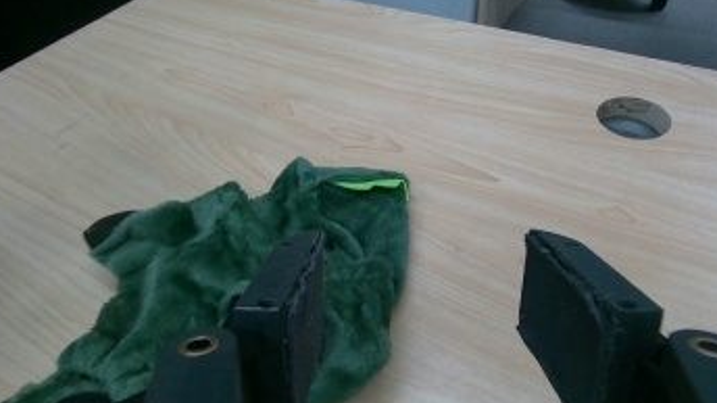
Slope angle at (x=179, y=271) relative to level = 27 deg
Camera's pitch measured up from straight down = 44 deg
